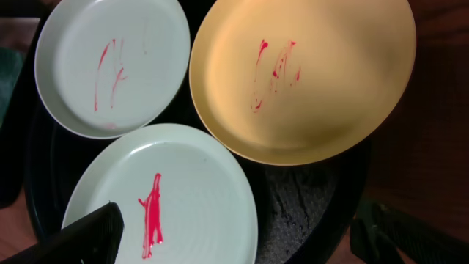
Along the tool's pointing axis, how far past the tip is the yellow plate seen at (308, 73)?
137 mm
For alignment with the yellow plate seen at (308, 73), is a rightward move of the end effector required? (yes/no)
yes
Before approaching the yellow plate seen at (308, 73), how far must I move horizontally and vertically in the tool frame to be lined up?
right: 65 mm and up: 31 mm
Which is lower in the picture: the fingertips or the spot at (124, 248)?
the spot at (124, 248)
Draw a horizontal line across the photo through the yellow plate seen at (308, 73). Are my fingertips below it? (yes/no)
yes
